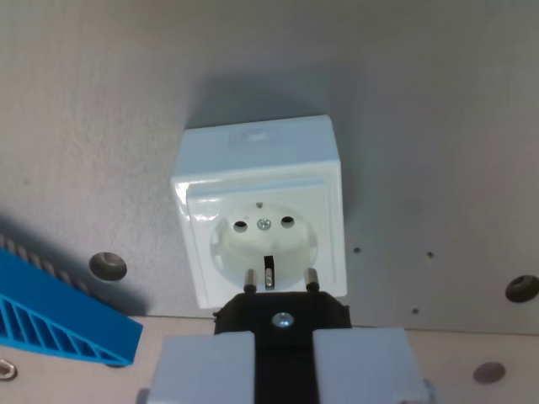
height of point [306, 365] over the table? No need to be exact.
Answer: 131 millimeters.
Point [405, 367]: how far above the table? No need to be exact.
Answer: 135 millimeters.
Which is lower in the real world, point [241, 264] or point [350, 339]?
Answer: Point [241, 264].
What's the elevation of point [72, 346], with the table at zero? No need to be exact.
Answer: 30 millimeters.
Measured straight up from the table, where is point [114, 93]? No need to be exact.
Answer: 0 millimeters.
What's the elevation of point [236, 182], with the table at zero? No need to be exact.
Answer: 45 millimeters.
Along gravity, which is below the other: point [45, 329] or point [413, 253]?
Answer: Point [413, 253].
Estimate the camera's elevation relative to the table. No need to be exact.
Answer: 204 millimeters.
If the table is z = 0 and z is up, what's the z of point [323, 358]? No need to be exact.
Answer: 132 millimeters.
